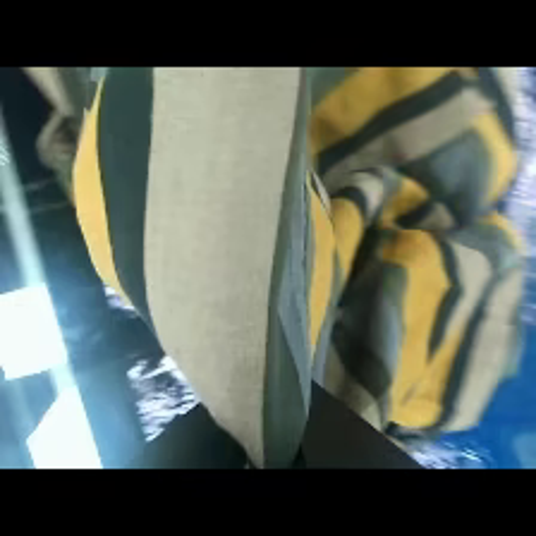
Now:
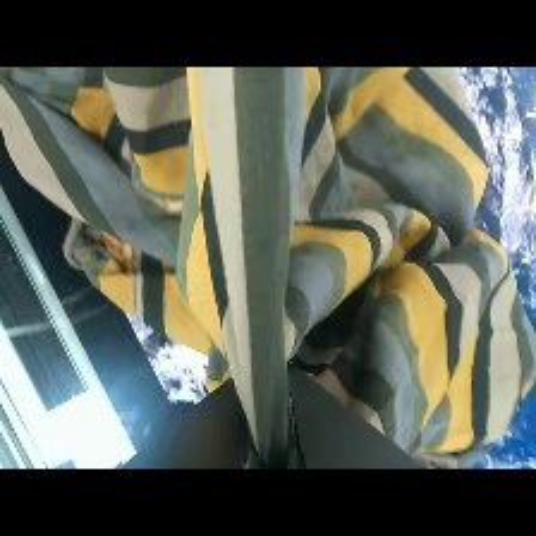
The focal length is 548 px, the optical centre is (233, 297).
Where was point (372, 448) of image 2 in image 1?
on the gripper
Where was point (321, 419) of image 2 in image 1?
on the gripper
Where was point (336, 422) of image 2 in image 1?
on the gripper
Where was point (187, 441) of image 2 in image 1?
on the gripper
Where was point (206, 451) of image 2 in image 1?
on the gripper
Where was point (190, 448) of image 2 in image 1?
on the gripper
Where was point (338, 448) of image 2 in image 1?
on the gripper
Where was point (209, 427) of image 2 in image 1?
on the gripper
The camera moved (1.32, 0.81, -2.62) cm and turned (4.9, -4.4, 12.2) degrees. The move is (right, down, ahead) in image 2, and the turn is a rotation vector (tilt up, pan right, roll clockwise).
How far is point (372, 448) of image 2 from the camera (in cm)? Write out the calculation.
In image 1: it moves with the camera, so can't triangulate
Estimated depth ≈ 10.9 cm
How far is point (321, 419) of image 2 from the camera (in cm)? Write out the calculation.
In image 1: it moves with the camera, so can't triangulate
Estimated depth ≈ 12.3 cm
